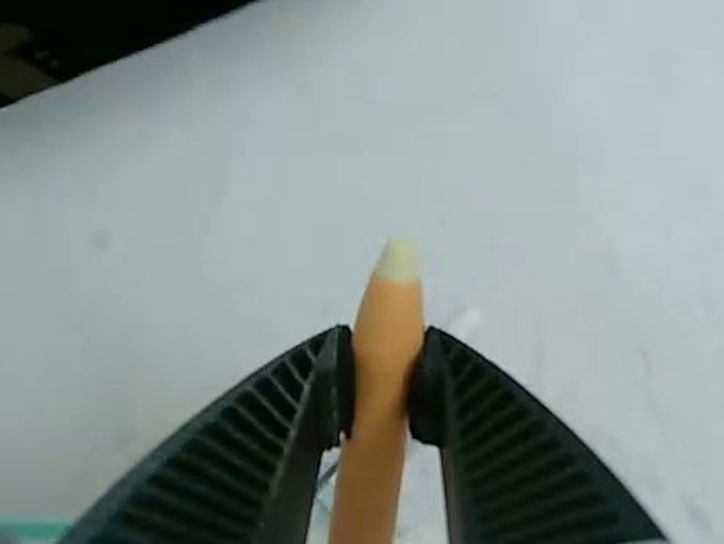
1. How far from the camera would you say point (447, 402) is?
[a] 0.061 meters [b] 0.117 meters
[b]
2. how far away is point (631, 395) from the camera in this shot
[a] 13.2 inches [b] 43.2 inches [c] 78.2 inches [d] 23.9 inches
[a]
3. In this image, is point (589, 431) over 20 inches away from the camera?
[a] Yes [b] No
[b]
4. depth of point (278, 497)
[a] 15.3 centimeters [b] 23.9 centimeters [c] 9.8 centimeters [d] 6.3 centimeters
[c]
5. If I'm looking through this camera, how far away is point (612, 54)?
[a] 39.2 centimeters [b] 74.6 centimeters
[a]
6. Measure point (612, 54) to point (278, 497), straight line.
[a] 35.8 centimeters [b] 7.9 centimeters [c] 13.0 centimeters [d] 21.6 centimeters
[a]
